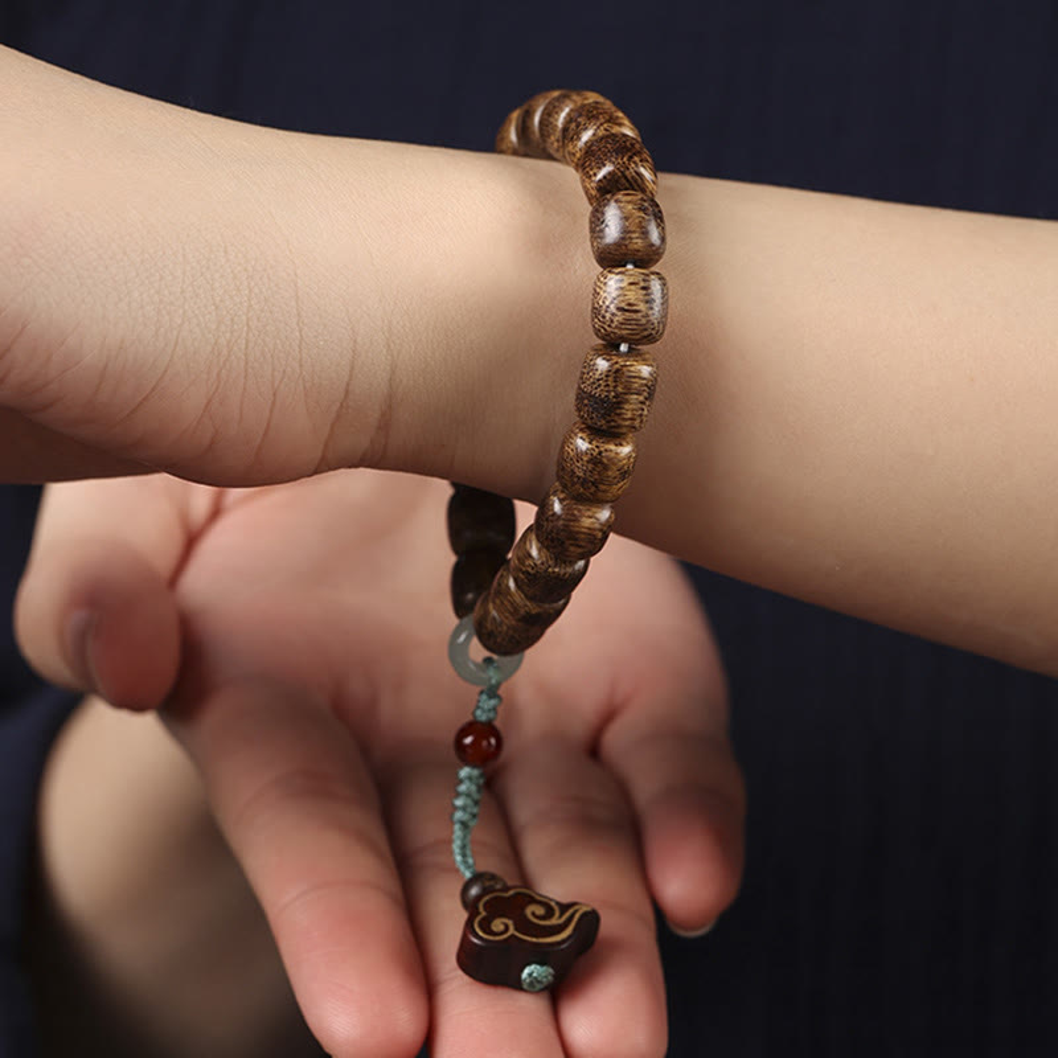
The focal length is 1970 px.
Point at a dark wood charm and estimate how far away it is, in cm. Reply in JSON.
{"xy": [523, 934], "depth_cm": 23.7}
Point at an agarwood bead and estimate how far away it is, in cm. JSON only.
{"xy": [511, 616], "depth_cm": 25.6}
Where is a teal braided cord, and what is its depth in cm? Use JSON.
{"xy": [474, 779], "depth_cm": 27.1}
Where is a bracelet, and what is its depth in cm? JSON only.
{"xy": [561, 521], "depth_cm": 24.6}
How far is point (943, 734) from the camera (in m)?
0.384
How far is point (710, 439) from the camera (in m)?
0.258
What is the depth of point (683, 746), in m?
0.288
